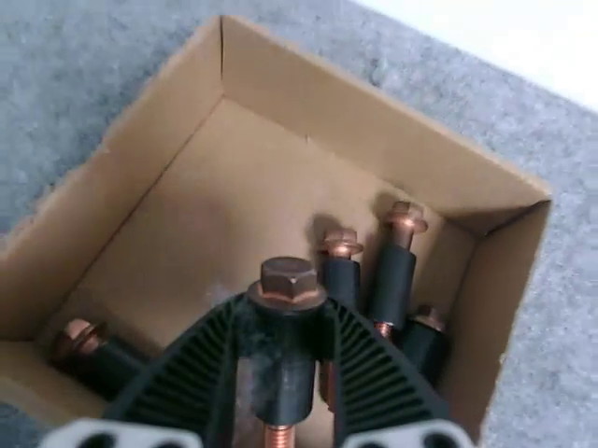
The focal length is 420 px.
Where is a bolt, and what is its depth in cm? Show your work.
Location: (341, 245)
Endpoints: (323, 240), (362, 245)
Size in pixels = sqrt((362 - 323)^2 + (245 - 240)^2) = 39 px
True size: about 1.9 cm
Depth = focal length * true size / size in pixels = 420 * 1.9 / 39 = 20.5 cm
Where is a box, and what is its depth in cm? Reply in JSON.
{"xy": [252, 144], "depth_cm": 22.5}
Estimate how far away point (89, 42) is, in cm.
23.3
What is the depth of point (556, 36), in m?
0.246
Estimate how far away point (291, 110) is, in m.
0.215
